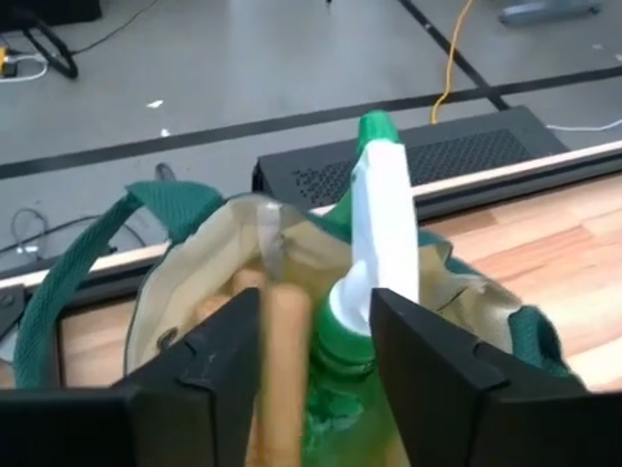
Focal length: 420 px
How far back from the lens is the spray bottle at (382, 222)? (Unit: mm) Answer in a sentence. The camera sees the spray bottle at (382, 222) at a depth of 145 millimeters.
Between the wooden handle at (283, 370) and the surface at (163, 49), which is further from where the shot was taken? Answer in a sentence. As for the surface at (163, 49) and the wooden handle at (283, 370), the farther away is the surface at (163, 49).
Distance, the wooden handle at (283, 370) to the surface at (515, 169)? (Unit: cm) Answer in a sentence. The distance separating the wooden handle at (283, 370) and the surface at (515, 169) is roughly 34.5 centimeters.
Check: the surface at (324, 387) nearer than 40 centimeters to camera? Yes
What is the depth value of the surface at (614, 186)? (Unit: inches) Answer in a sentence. The range from the camera to the surface at (614, 186) is 16.8 inches.
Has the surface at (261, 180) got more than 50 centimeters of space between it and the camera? Yes
